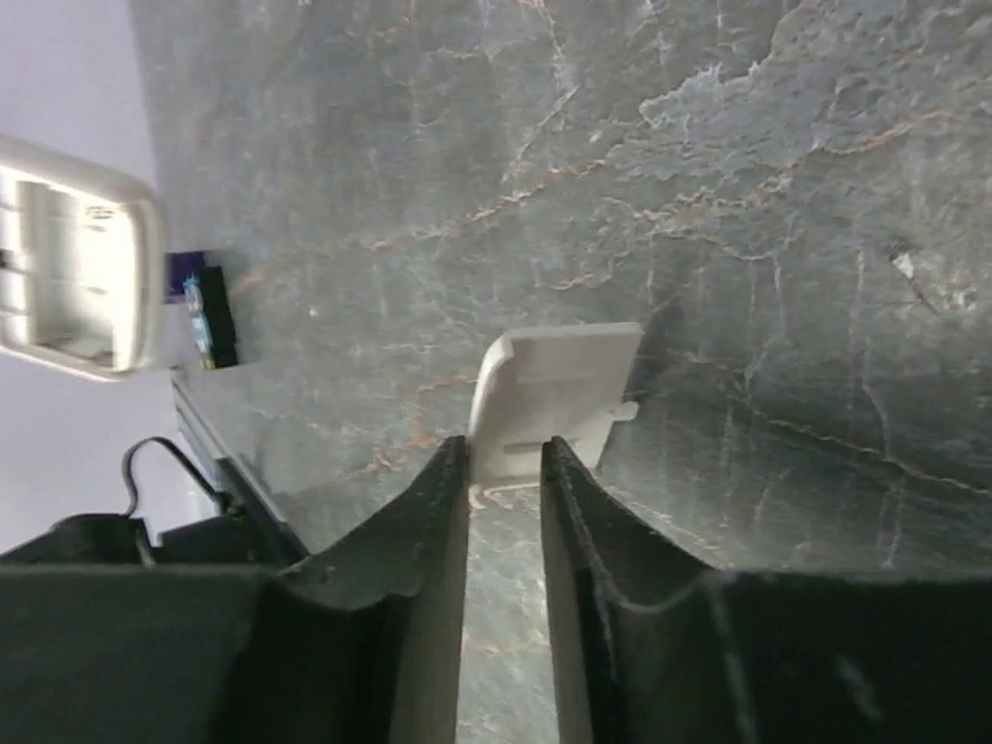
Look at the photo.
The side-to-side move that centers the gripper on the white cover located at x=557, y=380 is 1 cm to the right.
